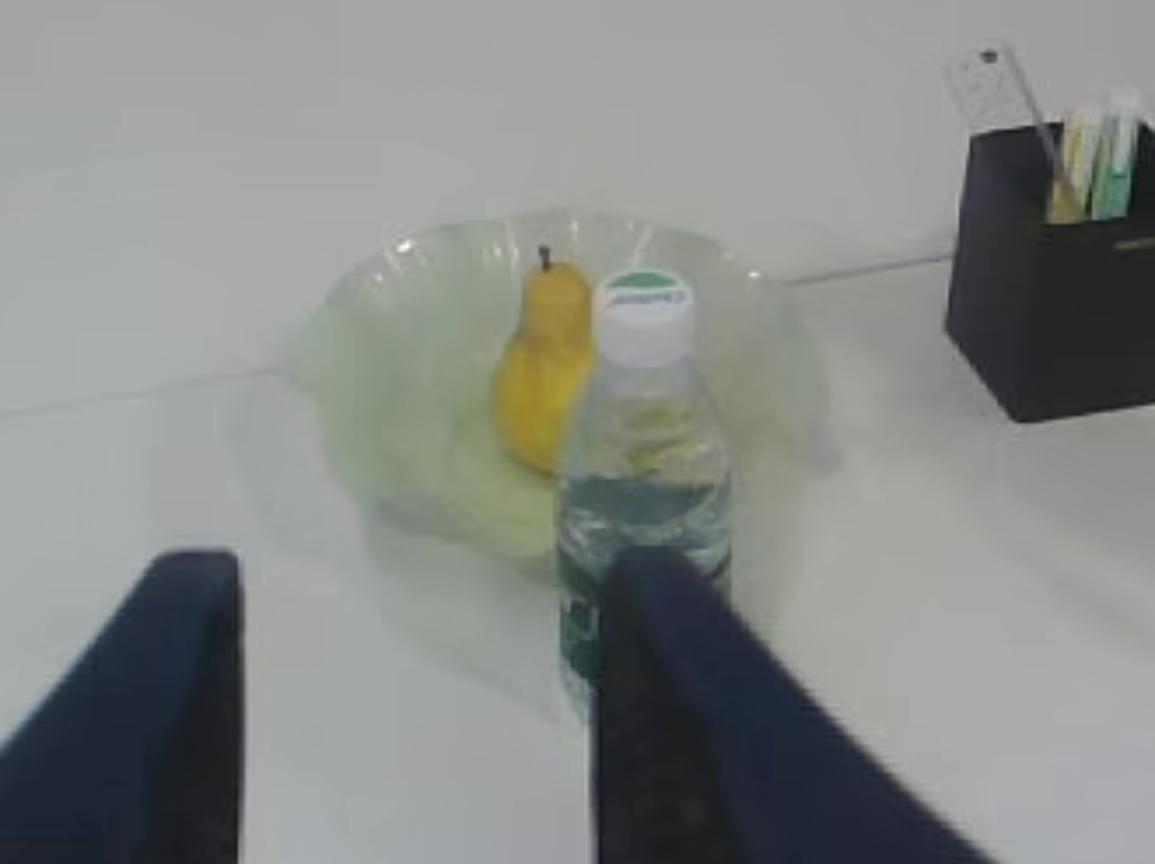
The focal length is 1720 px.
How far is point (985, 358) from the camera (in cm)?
75.0
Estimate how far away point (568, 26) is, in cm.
107.0
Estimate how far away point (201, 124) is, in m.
1.00
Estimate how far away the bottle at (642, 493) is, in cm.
56.3
